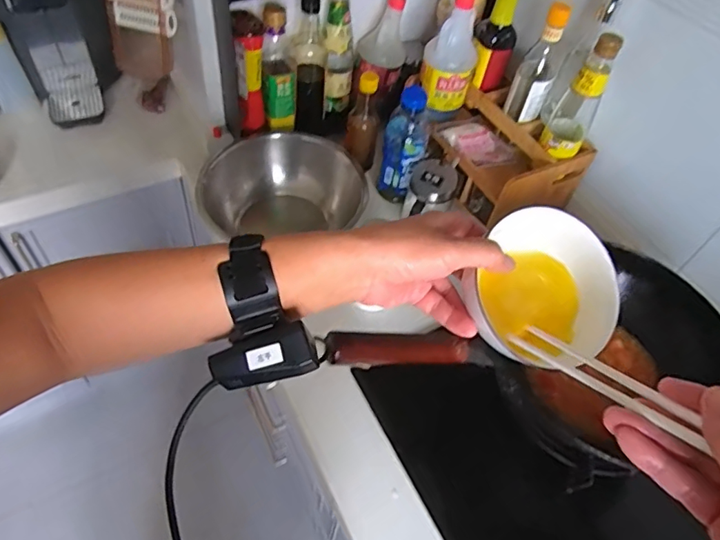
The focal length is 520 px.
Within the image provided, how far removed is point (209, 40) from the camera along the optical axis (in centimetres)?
78.9

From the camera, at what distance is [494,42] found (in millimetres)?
852

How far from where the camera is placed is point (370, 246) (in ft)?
1.199

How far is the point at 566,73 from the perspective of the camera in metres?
0.790

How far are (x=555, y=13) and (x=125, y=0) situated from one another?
0.651 m

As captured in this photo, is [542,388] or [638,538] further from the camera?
[638,538]

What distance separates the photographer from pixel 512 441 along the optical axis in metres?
0.840

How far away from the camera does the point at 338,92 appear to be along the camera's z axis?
2.953 feet

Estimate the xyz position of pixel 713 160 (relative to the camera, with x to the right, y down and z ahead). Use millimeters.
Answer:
(545, -173, 814)

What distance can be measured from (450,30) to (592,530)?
0.756 metres

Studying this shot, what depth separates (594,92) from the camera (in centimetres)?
73.3

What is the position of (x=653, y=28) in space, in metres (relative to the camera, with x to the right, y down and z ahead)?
(0.460, -0.382, 0.803)

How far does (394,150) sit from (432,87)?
0.126 metres

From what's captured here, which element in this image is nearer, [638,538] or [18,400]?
[18,400]

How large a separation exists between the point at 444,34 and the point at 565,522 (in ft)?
2.452

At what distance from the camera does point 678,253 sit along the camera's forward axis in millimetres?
850

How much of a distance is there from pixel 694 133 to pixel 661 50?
141 millimetres

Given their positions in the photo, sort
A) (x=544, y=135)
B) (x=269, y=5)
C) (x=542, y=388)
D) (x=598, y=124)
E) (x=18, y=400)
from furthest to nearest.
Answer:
(x=598, y=124)
(x=544, y=135)
(x=269, y=5)
(x=542, y=388)
(x=18, y=400)

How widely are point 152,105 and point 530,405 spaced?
2.771 feet

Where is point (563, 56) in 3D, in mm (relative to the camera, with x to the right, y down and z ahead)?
(313, -332, 785)

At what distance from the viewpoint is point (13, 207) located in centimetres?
83.7

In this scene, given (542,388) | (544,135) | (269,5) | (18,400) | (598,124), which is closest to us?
(18,400)

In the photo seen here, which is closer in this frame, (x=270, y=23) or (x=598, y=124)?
(x=270, y=23)
